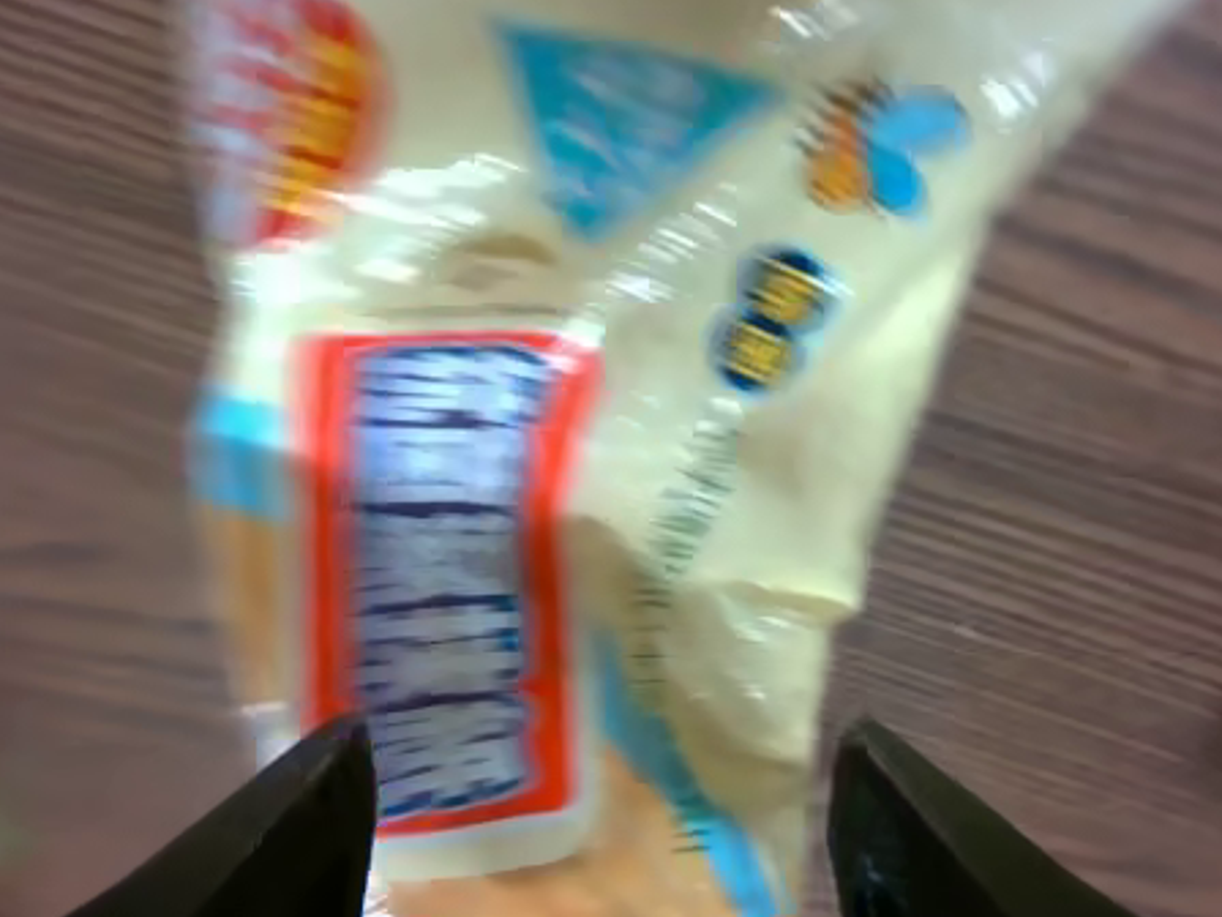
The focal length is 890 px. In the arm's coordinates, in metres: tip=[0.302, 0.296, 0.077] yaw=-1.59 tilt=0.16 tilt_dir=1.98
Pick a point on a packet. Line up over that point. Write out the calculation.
Packet: pixel (549, 421)
Going straight down, the gripper lands at: (644, 517)
Error right in the picture ≈ -0.014 m
Error up in the picture ≈ 0.016 m
Picture right, in the arm's axes = (cos(yaw), sin(yaw)) = (cos(-1.59), sin(-1.59)) = (-0.019, -1.000)
Picture up, in the arm's axes = (-sin(yaw), cos(yaw)) = (1.000, -0.019)
Move = error right × picture right + error up × picture up = -0.014 × (-0.019, -1.000) + 0.016 × (1.000, -0.019) = (0.016, 0.014) m
Goal = tip + move = (0.302, 0.296) + (0.016, 0.014) = (0.318, 0.310) m
Distance to move = √(0.016² + 0.014²) = 0.021 m
Lined up already (within 0.02 m)? 0.021 ≥ 0.02, so no
